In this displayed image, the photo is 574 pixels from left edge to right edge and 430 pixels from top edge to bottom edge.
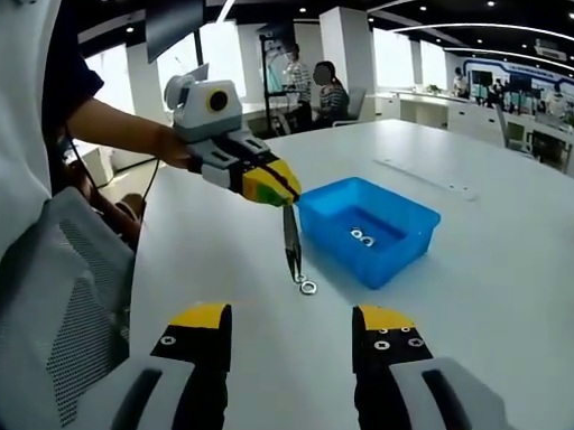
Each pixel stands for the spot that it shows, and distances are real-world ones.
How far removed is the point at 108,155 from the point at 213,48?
2.811 metres

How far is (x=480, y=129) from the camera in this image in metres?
1.676

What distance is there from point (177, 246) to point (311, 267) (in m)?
0.211

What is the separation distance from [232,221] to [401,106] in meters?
3.139

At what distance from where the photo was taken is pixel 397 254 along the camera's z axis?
0.715 ft

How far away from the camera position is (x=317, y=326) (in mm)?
207

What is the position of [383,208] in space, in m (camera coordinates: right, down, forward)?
(0.142, -0.008, 0.328)

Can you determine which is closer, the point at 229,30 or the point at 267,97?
the point at 267,97

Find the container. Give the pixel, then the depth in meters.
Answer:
(378,261), 0.210 meters

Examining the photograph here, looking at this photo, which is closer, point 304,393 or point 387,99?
point 304,393

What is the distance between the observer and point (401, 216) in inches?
11.83

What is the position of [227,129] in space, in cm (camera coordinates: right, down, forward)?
(-7.0, -9.9, 25.6)

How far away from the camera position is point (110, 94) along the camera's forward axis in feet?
10.009

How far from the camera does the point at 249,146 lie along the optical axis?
24.7cm

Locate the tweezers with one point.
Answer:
(289, 242)

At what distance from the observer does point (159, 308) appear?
0.774ft

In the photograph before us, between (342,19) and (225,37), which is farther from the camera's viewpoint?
(225,37)

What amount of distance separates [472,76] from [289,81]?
4.600m

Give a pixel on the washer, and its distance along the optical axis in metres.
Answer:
(306, 287), 0.253 metres

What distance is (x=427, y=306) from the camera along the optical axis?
0.657 ft
